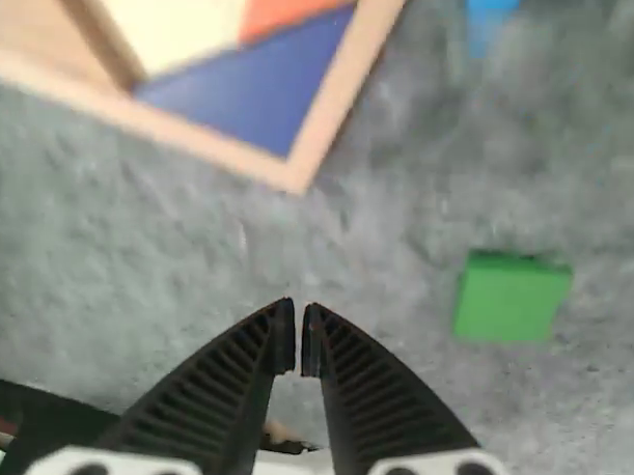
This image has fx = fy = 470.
(1) Give me the depth of the green square @ (512, 295).
Solution: about 6.9 inches
(2) What distance separates the point at (82, 132) from the green square @ (512, 295)?
Solution: about 6.3 inches
(3) Less than 3 inches from the camera: is that where the point at (500, 142) is? Return a boolean.
Solution: false
(4) Is the point at (82, 132) nearer the camera than the point at (113, 355), or is it the reverse?
Solution: the point at (82, 132)
(5) Checking: how far is the point at (113, 355) from the point at (156, 211)?
Solution: about 3.9 inches
